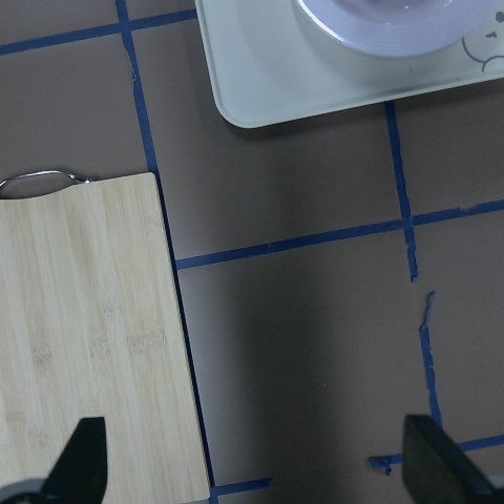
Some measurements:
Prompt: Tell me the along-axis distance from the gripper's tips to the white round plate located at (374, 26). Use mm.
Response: 341 mm

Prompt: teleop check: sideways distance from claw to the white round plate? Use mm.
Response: 141 mm to the right

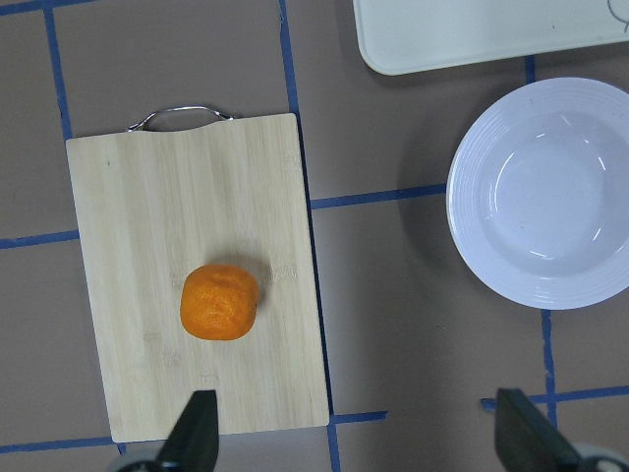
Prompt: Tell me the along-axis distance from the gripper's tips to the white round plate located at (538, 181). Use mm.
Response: 317 mm

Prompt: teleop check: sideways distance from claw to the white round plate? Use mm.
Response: 210 mm to the right

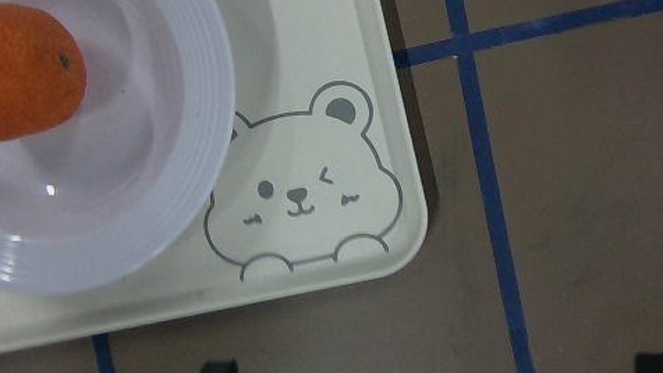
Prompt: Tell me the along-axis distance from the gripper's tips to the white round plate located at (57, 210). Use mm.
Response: 221 mm

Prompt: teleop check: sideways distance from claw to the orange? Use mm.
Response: 191 mm to the left

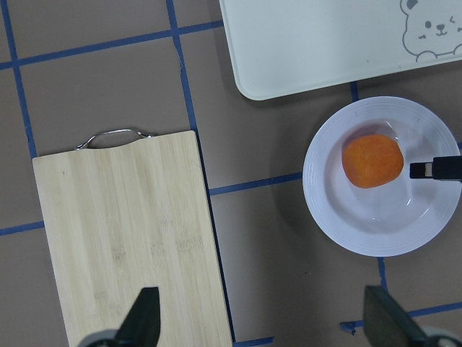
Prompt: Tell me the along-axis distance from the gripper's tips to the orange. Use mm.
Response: 272 mm

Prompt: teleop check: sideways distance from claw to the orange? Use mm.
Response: 163 mm to the right

